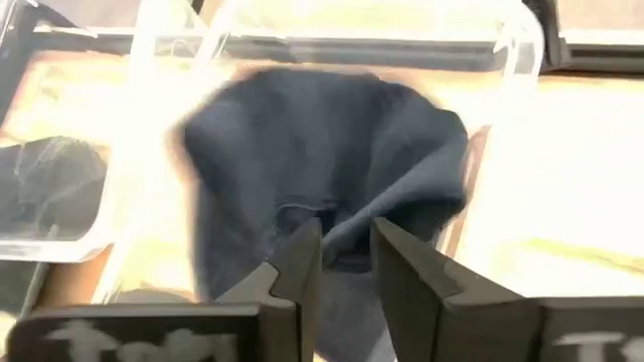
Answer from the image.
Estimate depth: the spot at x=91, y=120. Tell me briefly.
The spot at x=91, y=120 appears at a camera distance of 44.2cm.
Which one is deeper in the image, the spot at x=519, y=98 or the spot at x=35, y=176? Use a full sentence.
Seen from the camera, of the spot at x=35, y=176 and the spot at x=519, y=98 the further one is the spot at x=35, y=176.
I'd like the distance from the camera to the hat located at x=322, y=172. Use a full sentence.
In this image, the depth of the hat located at x=322, y=172 is roughly 23.1cm.
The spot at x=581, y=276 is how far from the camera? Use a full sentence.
Relative to the camera, the spot at x=581, y=276 sits at a depth of 24.2cm.
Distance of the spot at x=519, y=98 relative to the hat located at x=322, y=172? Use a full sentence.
The segment joining the hat located at x=322, y=172 and the spot at x=519, y=98 has a length of 19.2cm.
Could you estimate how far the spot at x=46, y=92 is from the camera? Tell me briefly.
The spot at x=46, y=92 appears at a camera distance of 48.5cm.
